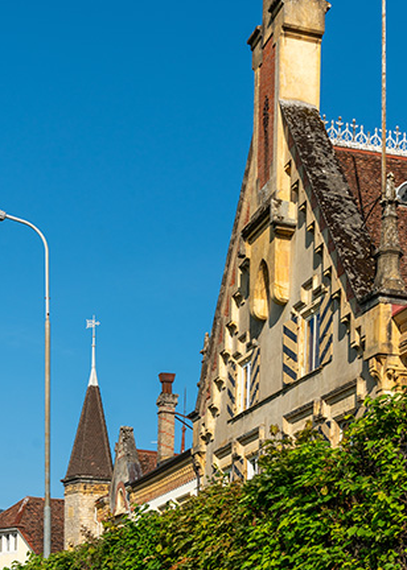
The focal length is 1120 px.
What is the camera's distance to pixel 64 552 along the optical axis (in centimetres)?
2206

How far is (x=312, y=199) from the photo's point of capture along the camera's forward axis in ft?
75.1

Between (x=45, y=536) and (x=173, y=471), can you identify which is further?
(x=173, y=471)

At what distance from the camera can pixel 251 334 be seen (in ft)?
84.9

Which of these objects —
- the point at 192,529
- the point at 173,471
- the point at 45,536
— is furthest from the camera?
the point at 173,471

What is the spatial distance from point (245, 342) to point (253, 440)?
2.49 meters

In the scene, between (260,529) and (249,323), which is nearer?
(260,529)

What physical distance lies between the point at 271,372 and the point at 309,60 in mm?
7318

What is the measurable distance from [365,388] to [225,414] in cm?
822

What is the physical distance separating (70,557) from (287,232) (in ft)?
26.6

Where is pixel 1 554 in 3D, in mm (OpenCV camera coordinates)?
(-13436, 18028, 74585)

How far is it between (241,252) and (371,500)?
16.0 metres

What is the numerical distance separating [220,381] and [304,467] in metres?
15.3

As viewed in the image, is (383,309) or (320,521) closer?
(320,521)

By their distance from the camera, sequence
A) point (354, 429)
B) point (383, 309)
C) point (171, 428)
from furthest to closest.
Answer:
point (171, 428) > point (383, 309) > point (354, 429)

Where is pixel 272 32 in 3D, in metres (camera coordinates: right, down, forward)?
(1.63, -5.91, 26.21)

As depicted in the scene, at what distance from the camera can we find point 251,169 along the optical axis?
27.2m

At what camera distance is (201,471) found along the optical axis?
2855 centimetres

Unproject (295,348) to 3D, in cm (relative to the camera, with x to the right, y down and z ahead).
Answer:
(191, 133, 2314)

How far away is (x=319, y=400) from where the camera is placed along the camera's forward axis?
70.0 ft

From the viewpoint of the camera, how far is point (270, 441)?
14345 millimetres

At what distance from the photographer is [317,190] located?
22.6 m

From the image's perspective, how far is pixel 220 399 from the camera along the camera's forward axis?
27723 millimetres
